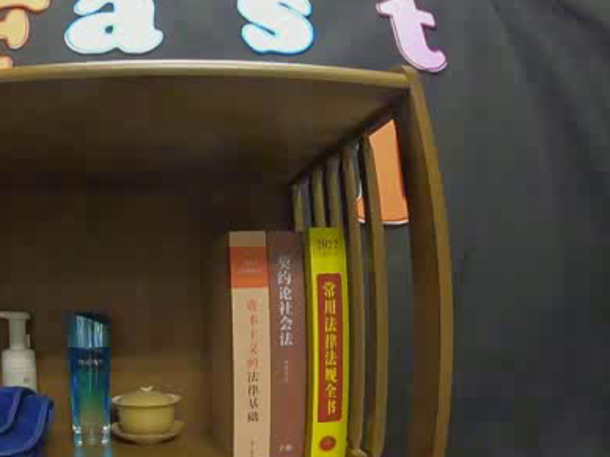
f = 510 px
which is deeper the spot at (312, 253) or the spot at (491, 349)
spot at (491, 349)
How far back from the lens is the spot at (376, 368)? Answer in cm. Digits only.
45.6
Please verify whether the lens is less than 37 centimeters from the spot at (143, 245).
No
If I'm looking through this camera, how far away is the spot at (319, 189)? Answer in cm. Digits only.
61.5
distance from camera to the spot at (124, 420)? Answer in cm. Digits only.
54.4
